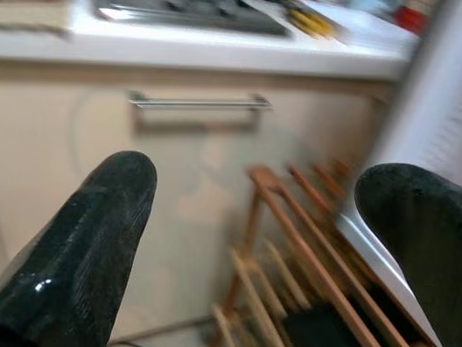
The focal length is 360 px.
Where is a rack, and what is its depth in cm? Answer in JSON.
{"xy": [311, 265], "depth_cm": 40.1}
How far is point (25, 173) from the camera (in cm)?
46.5
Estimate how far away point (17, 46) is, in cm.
36.9
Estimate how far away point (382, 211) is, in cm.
9.3
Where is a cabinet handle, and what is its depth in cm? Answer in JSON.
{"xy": [256, 102], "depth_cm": 50.6}
